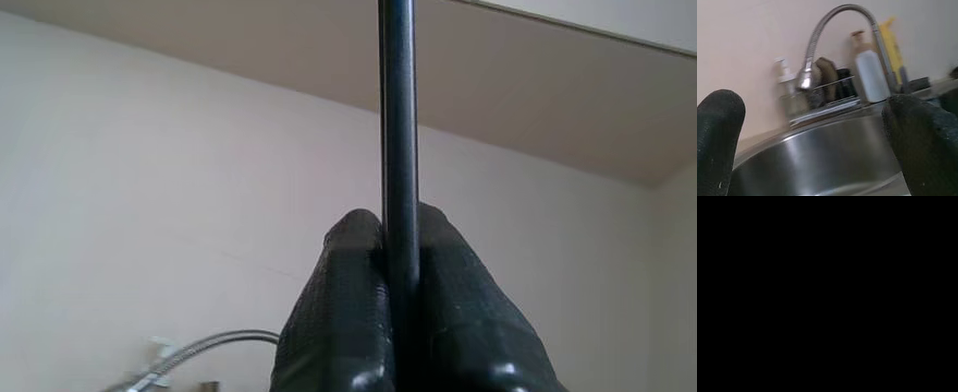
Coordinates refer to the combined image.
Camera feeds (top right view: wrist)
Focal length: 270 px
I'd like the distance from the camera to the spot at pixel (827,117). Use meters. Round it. It's 0.71 m away.
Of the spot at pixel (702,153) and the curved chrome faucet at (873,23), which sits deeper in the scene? That would be the curved chrome faucet at (873,23).
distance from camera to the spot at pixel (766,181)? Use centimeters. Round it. It's 59 cm away.
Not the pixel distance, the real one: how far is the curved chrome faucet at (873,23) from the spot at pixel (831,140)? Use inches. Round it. I'd say 12 in.
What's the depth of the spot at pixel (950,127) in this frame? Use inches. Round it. Its depth is about 3 in.
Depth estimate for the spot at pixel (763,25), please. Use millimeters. Around 765 mm.
